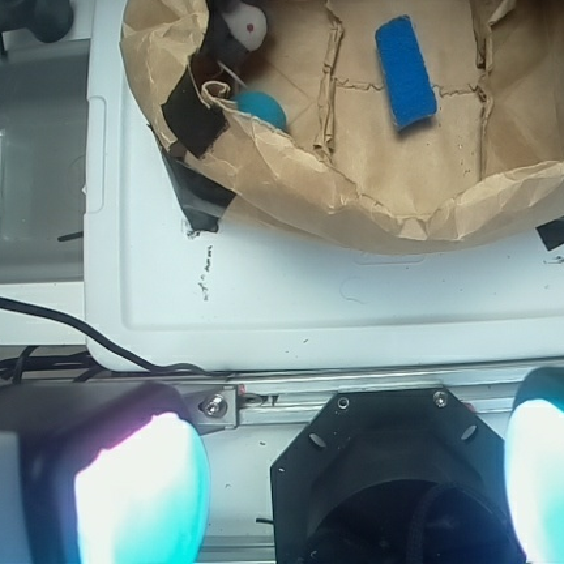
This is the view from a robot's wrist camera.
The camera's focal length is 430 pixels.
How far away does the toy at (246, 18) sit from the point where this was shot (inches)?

about 9.9 in

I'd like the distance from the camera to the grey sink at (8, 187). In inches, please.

about 14.4 in

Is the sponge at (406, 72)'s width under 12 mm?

no

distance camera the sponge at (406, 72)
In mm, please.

about 277 mm

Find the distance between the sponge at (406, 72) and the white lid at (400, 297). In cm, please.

about 14.7 cm

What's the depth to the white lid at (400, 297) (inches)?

about 11.2 in

